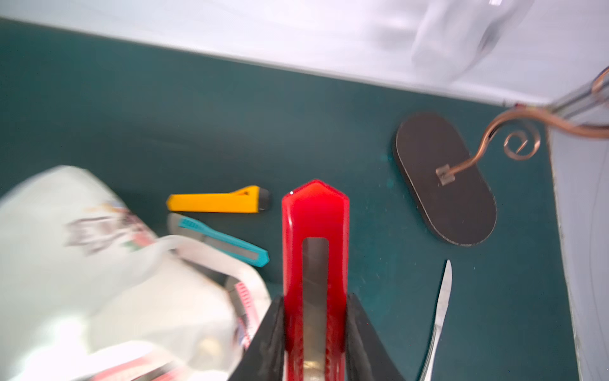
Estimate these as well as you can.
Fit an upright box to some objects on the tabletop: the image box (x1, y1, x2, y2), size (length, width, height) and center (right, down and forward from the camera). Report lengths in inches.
- yellow box cutter: [167, 186, 270, 213]; [5.9, 1.3, 1.3]; [-5.2, 0.6, 12.9] in

